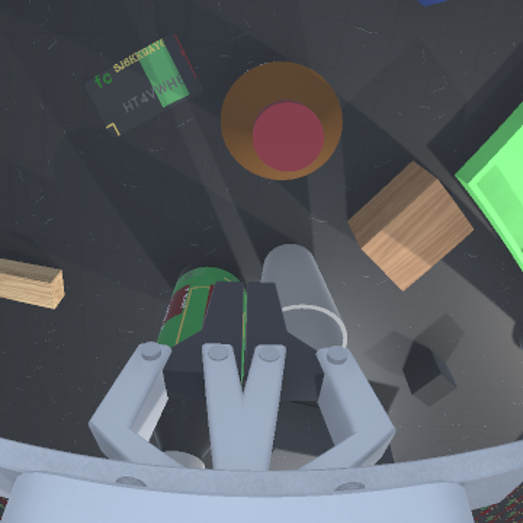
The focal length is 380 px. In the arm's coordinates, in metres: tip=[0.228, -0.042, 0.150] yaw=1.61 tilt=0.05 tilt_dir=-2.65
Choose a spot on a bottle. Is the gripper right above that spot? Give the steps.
Bottle: at (281, 122)
Going straight down, the gripper lands at: (253, 143)
Gap right in the picture ≈ 0.013 m
Gap up in the picture ≈ 0.040 m
Picture right, in the arm's axes = (cos(yaw), sin(yaw)) = (cos(1.61), sin(1.61)) = (-0.039, 0.999)
Picture up, in the arm's axes = (-sin(yaw), cos(yaw)) = (-0.999, -0.039)
Move = gap right * picture right + gap up * picture up = 0.013 * (-0.039, 0.999) + 0.040 * (-0.999, -0.039) = (-0.040, 0.011) m
Target = tip + move = (0.228, -0.042) + (-0.040, 0.011) = (0.188, -0.031) m
Length of the move = sqrt((-0.040)^2 + 0.011^2) = 0.041 m
Lined up (within 0.02 m)? 0.041 >= 0.02, so no
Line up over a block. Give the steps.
Block: at (410, 225)
Going straight down, the gripper lands at: (253, 143)
Gap right in the picture ≈ 0.121 m
Gap up in the picture ≈ -0.044 m
Picture right, in the arm's axes = (cos(yaw), sin(yaw)) = (cos(1.61), sin(1.61)) = (-0.039, 0.999)
Picture up, in the arm's axes = (-sin(yaw), cos(yaw)) = (-0.999, -0.039)
Move = gap right * picture right + gap up * picture up = 0.121 * (-0.039, 0.999) + (-0.044) * (-0.999, -0.039) = (0.039, 0.123) m
Target = tip + move = (0.228, -0.042) + (0.039, 0.123) = (0.267, 0.081) m
Length of the move = sqrt(0.039^2 + 0.123^2) = 0.129 m
Lined up already (within 0.02 m)? 0.129 >= 0.02, so no
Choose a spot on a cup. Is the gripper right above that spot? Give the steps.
Cup: at (304, 292)
Going straight down, the gripper lands at: (253, 143)
Gap right in the picture ≈ 0.038 m
Gap up in the picture ≈ -0.081 m
Picture right, in the arm's axes = (cos(yaw), sin(yaw)) = (cos(1.61), sin(1.61)) = (-0.039, 0.999)
Picture up, in the arm's axes = (-sin(yaw), cos(yaw)) = (-0.999, -0.039)
Move = gap right * picture right + gap up * picture up = 0.038 * (-0.039, 0.999) + (-0.081) * (-0.999, -0.039) = (0.079, 0.041) m
Target = tip + move = (0.228, -0.042) + (0.079, 0.041) = (0.307, -0.001) m
Length of the move = sqrt(0.079^2 + 0.041^2) = 0.089 m
Lined up (within 0.02 m)? 0.089 >= 0.02, so no
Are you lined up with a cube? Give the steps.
Cube: at (429, 378)
Going straight down, the gripper lands at: (253, 143)
Gap right in the picture ≈ 0.200 m
Gap up in the picture ≈ -0.226 m
Picture right, in the arm's axes = (cos(yaw), sin(yaw)) = (cos(1.61), sin(1.61)) = (-0.039, 0.999)
Picture up, in the arm's axes = (-sin(yaw), cos(yaw)) = (-0.999, -0.039)
Move = gap right * picture right + gap up * picture up = 0.200 * (-0.039, 0.999) + (-0.226) * (-0.999, -0.039) = (0.218, 0.209) m
Target = tip + move = (0.228, -0.042) + (0.218, 0.209) = (0.446, 0.167) m
Length of the move = sqrt(0.218^2 + 0.209^2) = 0.302 m
Lined up (within 0.02 m)? 0.302 >= 0.02, so no
